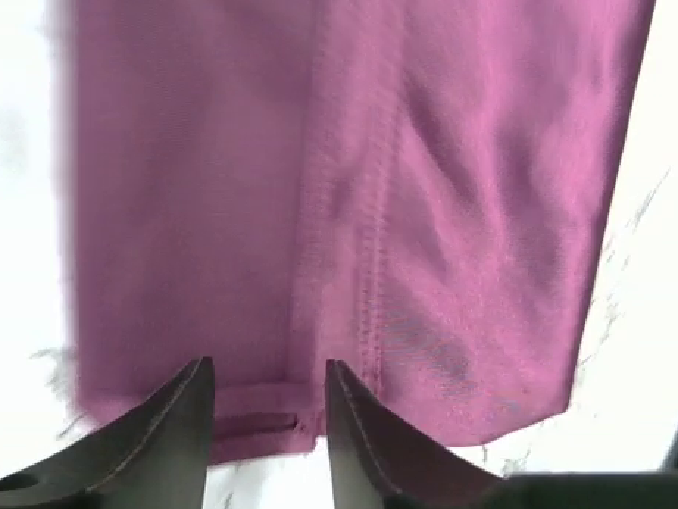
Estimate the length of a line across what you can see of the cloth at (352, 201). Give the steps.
Actual span ≈ 17.0 cm
Edges: (74, 201), (609, 201)
Span in the image = 609 - 74 = 535 px
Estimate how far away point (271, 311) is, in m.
0.177
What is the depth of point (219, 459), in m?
0.191
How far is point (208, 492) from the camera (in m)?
0.201
